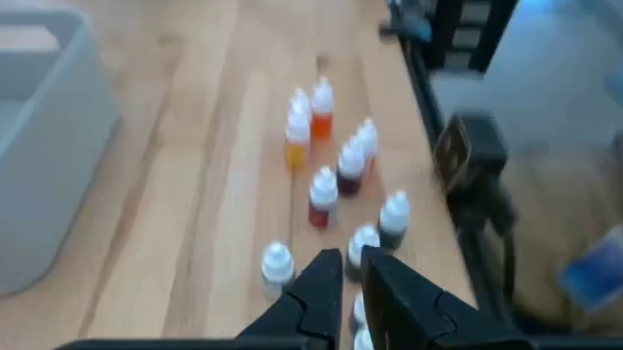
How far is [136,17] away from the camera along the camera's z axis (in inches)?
17.77

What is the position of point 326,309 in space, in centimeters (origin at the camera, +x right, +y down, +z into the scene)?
(0.3, 2.5, 6.7)

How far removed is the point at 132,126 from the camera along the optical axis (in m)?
0.323

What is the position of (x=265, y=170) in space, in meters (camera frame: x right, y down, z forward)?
(-0.037, -0.003, 0.294)

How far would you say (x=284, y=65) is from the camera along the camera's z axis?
39.3 cm

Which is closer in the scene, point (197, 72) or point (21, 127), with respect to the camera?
point (21, 127)

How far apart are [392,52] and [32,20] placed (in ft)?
1.079

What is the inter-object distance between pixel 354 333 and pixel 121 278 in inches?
5.79

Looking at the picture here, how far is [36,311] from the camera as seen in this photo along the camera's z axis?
0.698 ft

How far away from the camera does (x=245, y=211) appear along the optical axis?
267mm

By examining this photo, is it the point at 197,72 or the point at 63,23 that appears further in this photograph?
the point at 197,72

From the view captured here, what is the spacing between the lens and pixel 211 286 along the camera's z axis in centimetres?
22.7

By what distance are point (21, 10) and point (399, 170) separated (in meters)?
0.304

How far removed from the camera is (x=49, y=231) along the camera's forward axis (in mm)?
237

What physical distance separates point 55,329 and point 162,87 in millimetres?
232

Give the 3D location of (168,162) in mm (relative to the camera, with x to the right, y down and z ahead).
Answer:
(-113, -9, 296)

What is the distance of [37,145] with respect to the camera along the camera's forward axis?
22.2 cm

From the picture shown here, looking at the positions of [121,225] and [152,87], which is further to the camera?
[152,87]

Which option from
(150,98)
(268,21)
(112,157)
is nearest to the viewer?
(112,157)

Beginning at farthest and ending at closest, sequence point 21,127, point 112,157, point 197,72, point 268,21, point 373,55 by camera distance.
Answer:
point 268,21 > point 373,55 > point 197,72 > point 112,157 > point 21,127

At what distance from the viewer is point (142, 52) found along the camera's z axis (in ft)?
1.318

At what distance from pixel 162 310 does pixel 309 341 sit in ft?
0.689

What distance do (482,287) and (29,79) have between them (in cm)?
38.7
